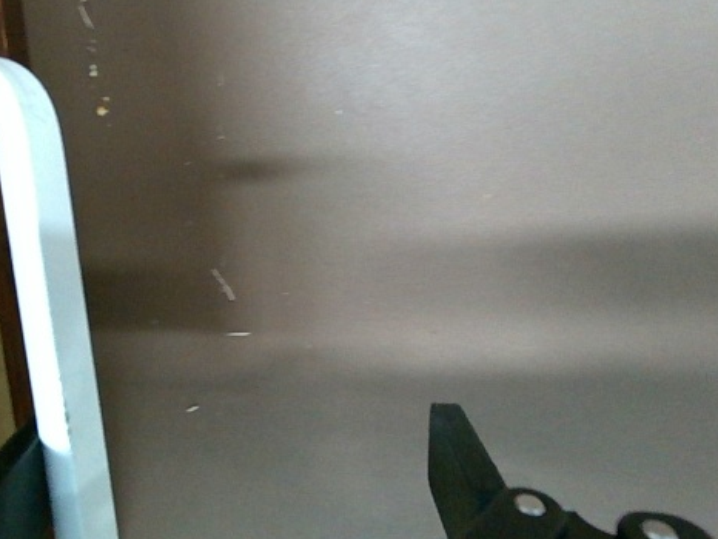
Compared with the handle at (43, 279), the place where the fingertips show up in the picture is lower.
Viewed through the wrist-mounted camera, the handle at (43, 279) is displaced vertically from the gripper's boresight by 1.9 inches up.
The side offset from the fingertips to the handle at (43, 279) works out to 1.6 inches left.
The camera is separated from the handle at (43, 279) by 4.8 inches.
